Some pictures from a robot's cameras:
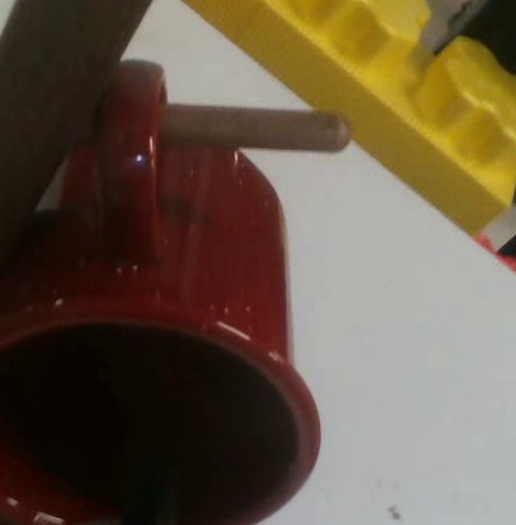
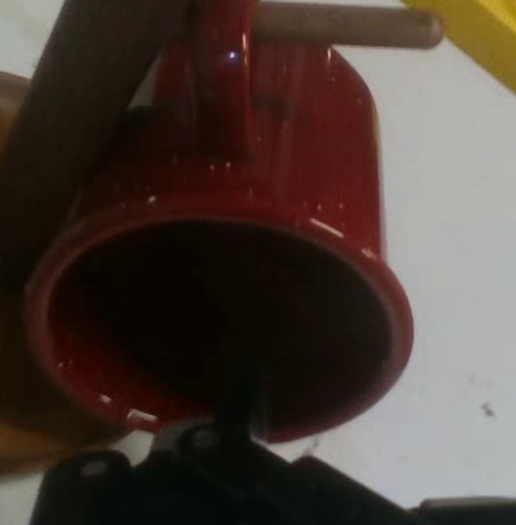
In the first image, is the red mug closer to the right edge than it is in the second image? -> No.
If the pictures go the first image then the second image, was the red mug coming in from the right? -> No.
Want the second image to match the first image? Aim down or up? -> Up.
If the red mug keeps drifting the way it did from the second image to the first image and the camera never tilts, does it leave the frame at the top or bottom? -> Bottom.
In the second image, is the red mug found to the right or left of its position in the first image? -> Right.
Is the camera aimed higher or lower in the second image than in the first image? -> Lower.
